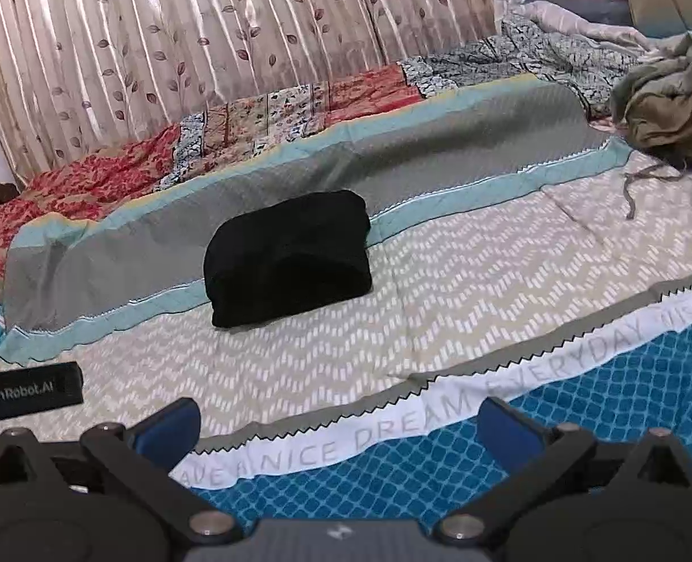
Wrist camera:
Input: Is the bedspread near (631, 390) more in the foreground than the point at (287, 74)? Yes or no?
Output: yes
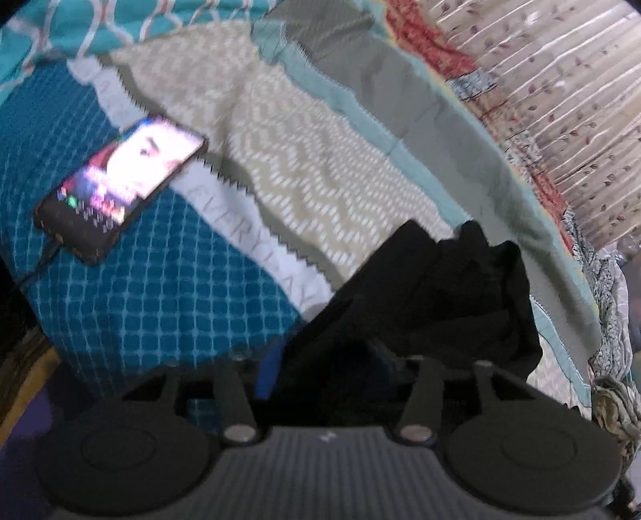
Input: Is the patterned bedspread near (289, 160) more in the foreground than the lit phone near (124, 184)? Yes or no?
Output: no
